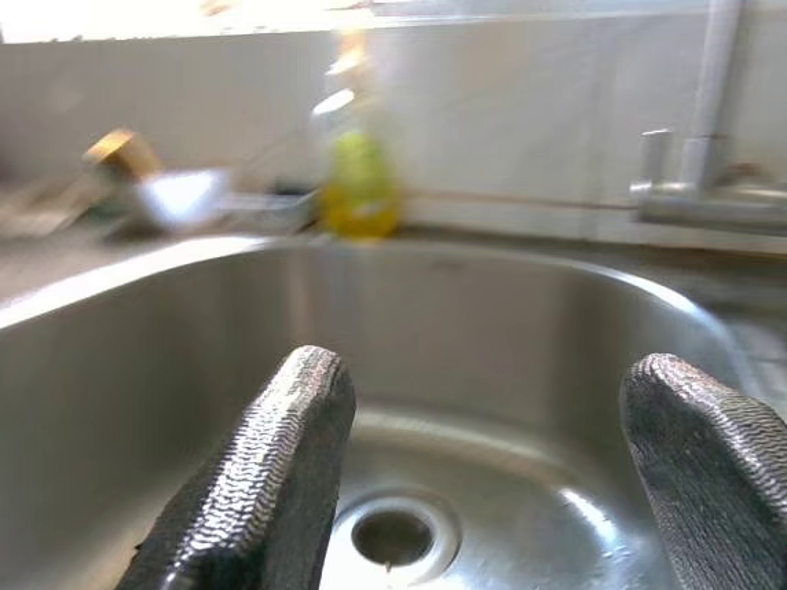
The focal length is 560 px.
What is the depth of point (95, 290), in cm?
39.3
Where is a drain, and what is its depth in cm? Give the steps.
Location: (392, 539)
Edges: (352, 539), (431, 539)
Size in the image = 431 - 352 = 79 px
Actual size ≈ 6.4 cm
Depth = focal length × actual size / size in the image = 560 × 6.4 / 79 = 45.4 cm
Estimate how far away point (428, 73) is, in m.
0.497
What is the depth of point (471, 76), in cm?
48.6
